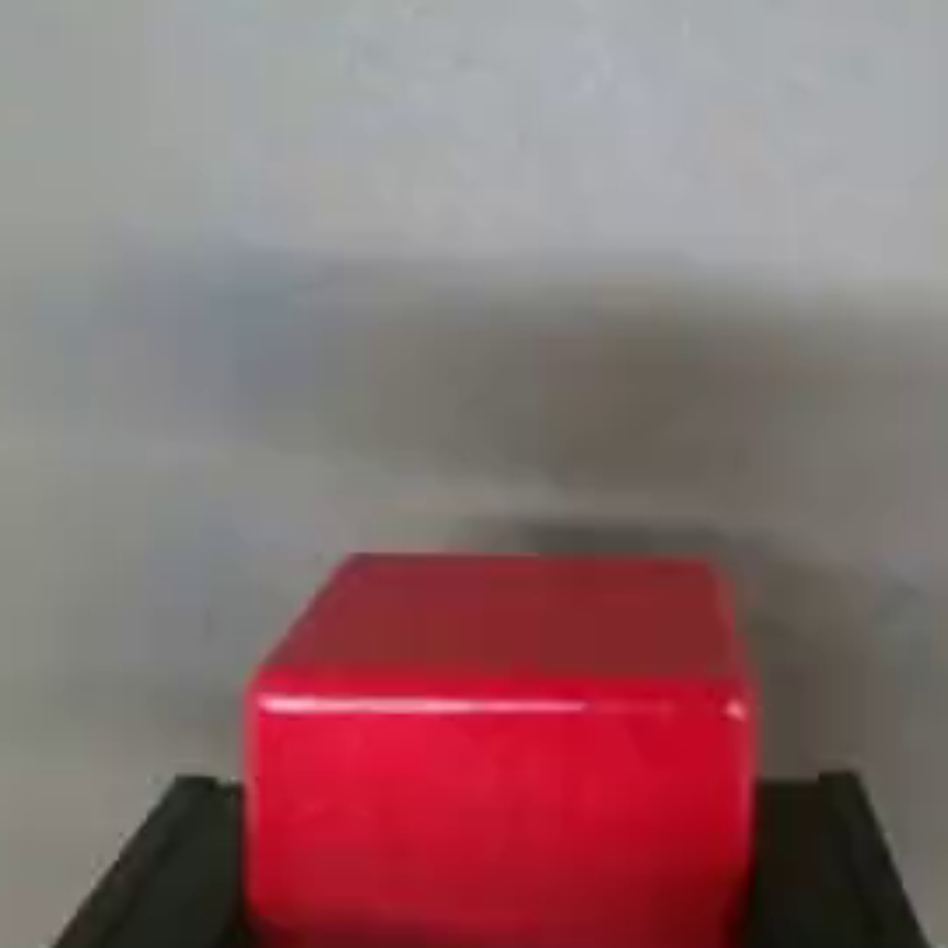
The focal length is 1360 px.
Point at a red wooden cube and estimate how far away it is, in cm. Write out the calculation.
Location: (498, 834)
Opposite edges: (243, 837), (750, 854)
Apparent size = sqrt((750 - 243)**2 + (854 - 837)**2) = 507 px
Physical size ~ 4.5 cm
Distance from the camera = focal length * physical size / apparent size = 1360 * 4.5 / 507 = 12.1 cm
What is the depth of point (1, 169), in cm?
22.6
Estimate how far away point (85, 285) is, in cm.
22.8
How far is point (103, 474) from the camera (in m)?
0.23
